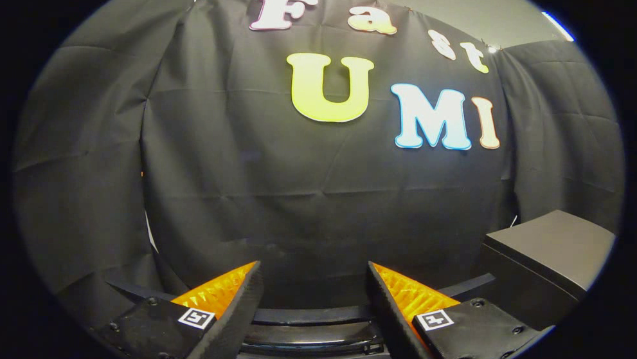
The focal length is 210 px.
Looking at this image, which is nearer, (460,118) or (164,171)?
(164,171)

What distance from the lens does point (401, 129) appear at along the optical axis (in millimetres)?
695

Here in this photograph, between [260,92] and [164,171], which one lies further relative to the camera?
[260,92]

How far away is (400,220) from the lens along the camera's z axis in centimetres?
71.1

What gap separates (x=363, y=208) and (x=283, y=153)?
1.092ft

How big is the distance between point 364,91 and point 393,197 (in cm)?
44.5

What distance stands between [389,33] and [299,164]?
2.624 feet

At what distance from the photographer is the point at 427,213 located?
2.379 feet

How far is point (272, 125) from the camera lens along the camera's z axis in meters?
0.62

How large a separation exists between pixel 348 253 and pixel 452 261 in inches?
21.60

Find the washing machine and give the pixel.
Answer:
(315, 348)

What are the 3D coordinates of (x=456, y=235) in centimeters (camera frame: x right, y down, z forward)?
(61.3, 28.1, 75.5)

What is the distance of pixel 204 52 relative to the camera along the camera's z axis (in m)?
0.51

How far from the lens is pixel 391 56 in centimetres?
68.6

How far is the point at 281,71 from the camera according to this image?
61.6cm

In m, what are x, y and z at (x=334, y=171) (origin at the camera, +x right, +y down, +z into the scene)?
(0.051, -0.030, 0.668)

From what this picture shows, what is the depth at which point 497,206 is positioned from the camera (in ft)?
2.58

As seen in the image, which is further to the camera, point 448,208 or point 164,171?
point 448,208
